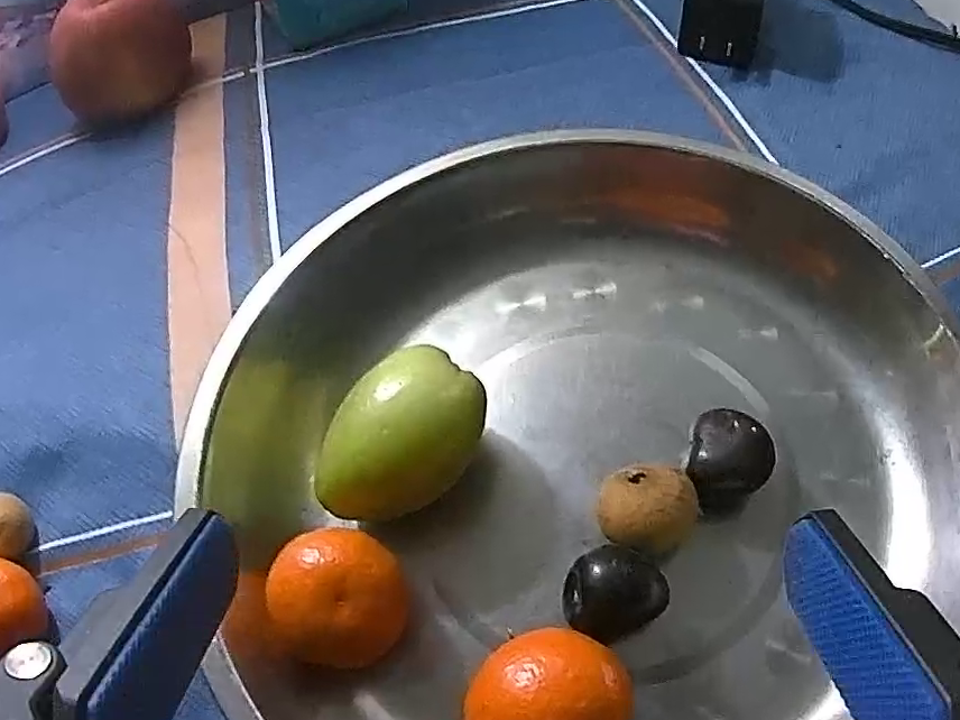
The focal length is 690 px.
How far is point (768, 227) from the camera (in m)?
0.221
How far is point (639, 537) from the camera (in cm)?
16.9
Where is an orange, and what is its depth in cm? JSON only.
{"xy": [548, 702], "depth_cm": 13.1}
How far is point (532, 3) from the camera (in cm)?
34.2
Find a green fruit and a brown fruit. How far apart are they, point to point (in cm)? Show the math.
Green fruit: pixel (399, 434), depth ≈ 17.2 cm
Brown fruit: pixel (648, 507), depth ≈ 16.8 cm
Difference in the image plane ≈ 6.6 cm
Depth difference = 17.2 − 16.8 = 0.4 cm
Straight-line distance = √(difference in the image plane² + depth difference²) = √(6.6² + 0.4²) = 6.6 cm
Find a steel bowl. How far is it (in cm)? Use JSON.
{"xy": [901, 270], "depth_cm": 19.3}
